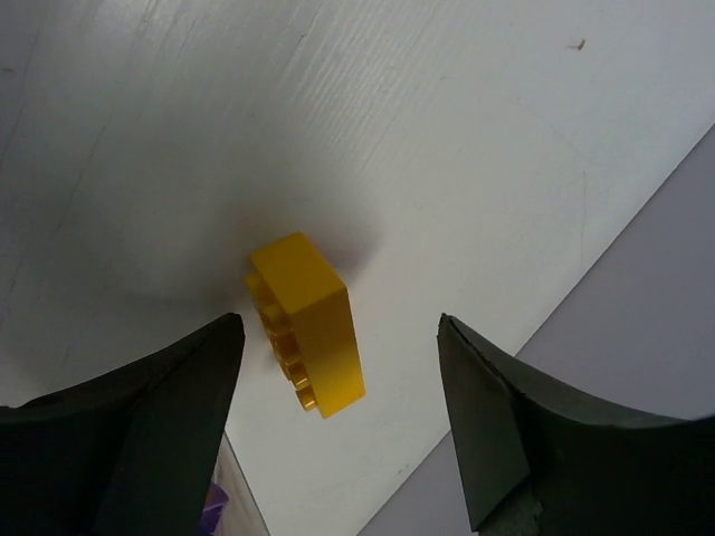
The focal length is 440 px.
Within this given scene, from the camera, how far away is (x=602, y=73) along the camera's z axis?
0.181 metres

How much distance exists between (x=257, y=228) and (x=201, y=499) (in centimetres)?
7.6

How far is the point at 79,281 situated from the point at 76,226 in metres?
0.017

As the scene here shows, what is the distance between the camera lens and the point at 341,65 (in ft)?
0.390

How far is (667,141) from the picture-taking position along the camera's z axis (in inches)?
9.79

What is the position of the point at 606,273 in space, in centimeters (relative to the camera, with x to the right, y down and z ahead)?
(16.9, -0.1, 29.5)

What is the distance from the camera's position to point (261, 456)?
0.715 ft

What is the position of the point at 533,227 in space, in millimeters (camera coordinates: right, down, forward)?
(91, -25, 226)

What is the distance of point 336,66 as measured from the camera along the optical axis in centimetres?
11.8

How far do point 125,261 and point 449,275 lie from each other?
0.141 metres

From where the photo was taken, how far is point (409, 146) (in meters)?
0.149

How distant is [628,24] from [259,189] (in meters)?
0.161

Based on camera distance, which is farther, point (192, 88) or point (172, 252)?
point (172, 252)

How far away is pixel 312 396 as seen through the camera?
0.159 metres

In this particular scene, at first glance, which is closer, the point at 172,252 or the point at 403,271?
the point at 172,252

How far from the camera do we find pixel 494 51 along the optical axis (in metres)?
0.144

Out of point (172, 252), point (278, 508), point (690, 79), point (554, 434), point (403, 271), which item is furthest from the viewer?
point (278, 508)

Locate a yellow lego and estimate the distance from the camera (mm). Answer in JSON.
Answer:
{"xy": [306, 325], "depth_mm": 127}
